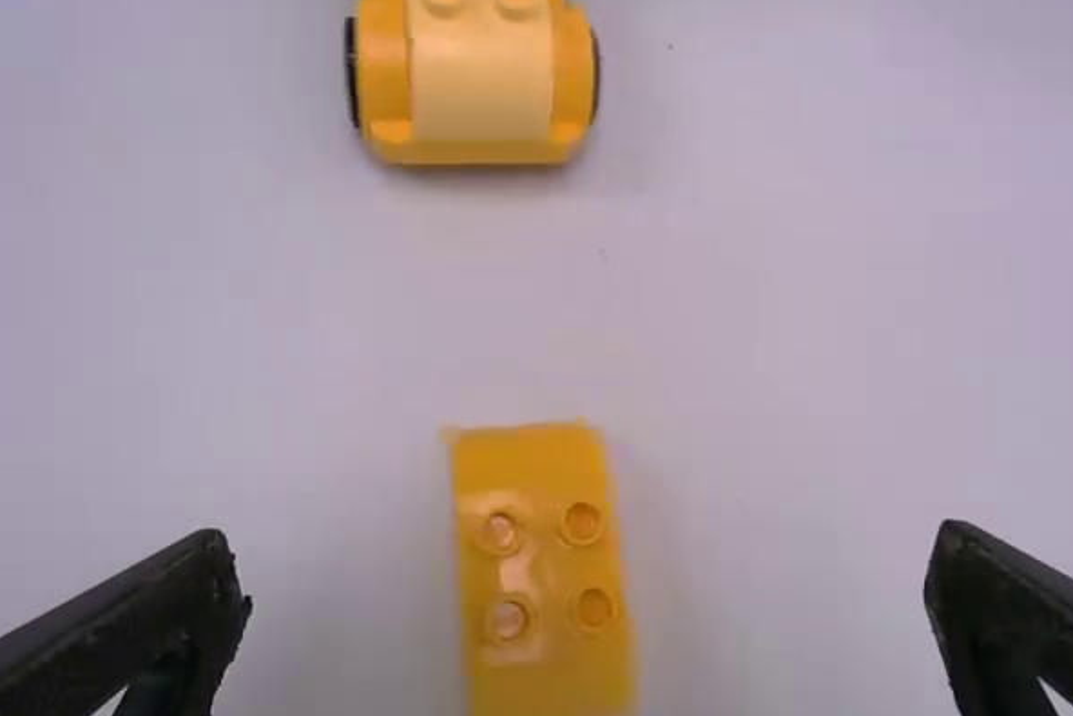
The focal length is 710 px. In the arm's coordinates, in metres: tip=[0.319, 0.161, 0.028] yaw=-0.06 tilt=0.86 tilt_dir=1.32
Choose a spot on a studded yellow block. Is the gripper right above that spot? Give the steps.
Studded yellow block: pixel (544, 582)
Going straight down, the gripper lands at: (536, 575)
Error right in the picture ≈ 0.001 m
Error up in the picture ≈ -0.001 m
Picture right, in the arm's axes = (cos(yaw), sin(yaw)) = (cos(-0.06), sin(-0.06)) = (0.998, -0.060)
Picture up, in the arm's axes = (-sin(yaw), cos(yaw)) = (0.060, 0.998)
Move = error right × picture right + error up × picture up = 0.001 × (0.998, -0.060) + (-0.001) × (0.060, 0.998) = (0.001, -0.001) m
New position = tip + move = (0.319, 0.161) + (0.001, -0.001) = (0.320, 0.160) m
Length of the move = √(0.001² + (-0.001)²) = 0.001 m
Lined up (within 0.02 m)? 0.001 < 0.02, so yes
